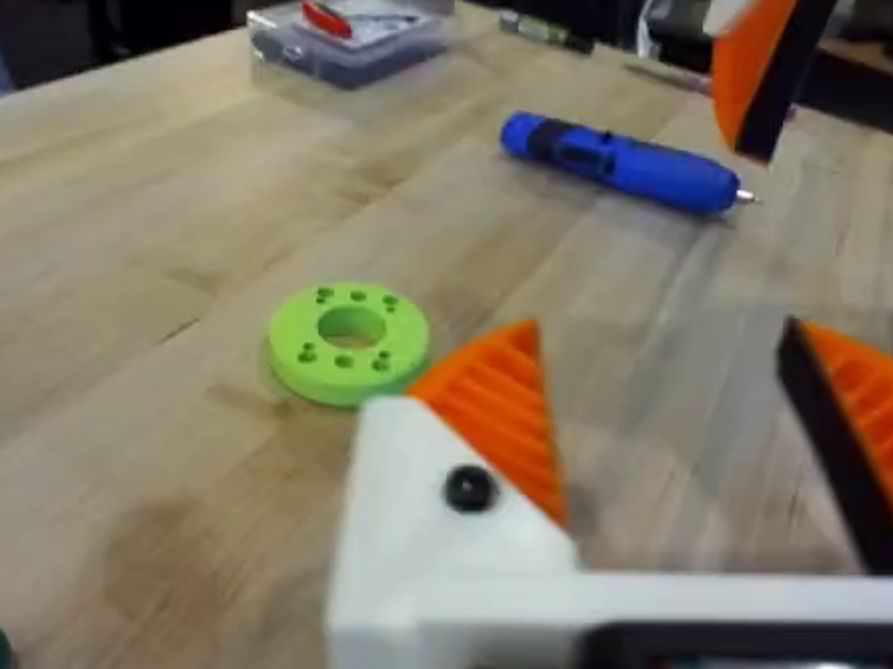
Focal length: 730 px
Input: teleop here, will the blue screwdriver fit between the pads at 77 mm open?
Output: yes
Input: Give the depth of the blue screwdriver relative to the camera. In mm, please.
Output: 604 mm
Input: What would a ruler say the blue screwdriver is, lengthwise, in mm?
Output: 229 mm
